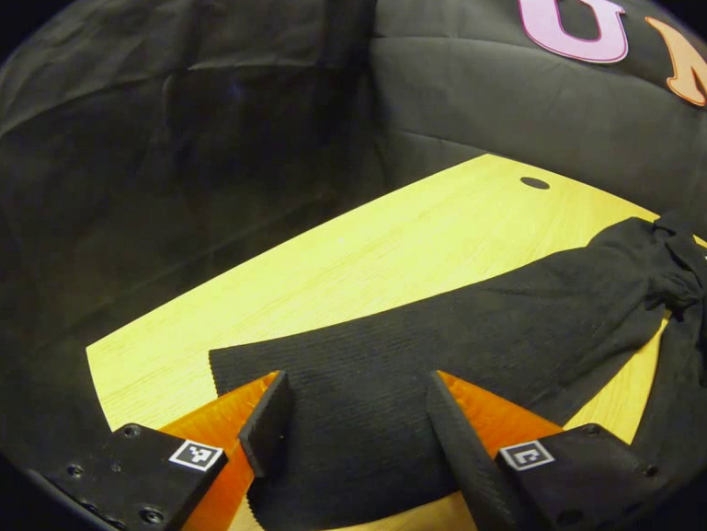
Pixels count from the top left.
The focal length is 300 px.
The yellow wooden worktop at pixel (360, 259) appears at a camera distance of 22.4 cm.
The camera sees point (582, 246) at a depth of 23.2 cm.
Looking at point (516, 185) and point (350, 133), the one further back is point (350, 133).
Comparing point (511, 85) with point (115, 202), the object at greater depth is point (511, 85).
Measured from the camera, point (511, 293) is 18.5 cm away.
